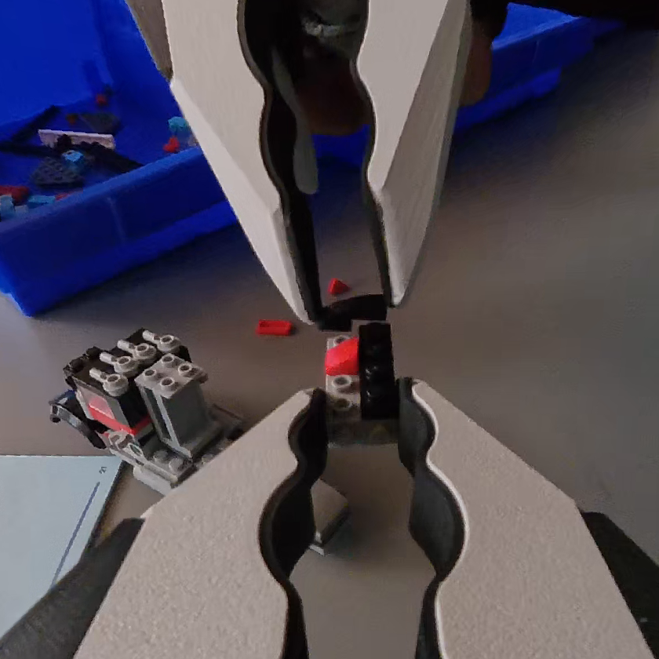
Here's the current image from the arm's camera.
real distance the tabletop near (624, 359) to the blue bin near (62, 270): 26.2 centimetres
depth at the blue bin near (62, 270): 32.0 centimetres
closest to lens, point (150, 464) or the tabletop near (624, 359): Point (150, 464)
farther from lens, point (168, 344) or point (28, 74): Point (28, 74)
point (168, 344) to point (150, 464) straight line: 4.3 centimetres
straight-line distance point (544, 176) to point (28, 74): 39.8 centimetres
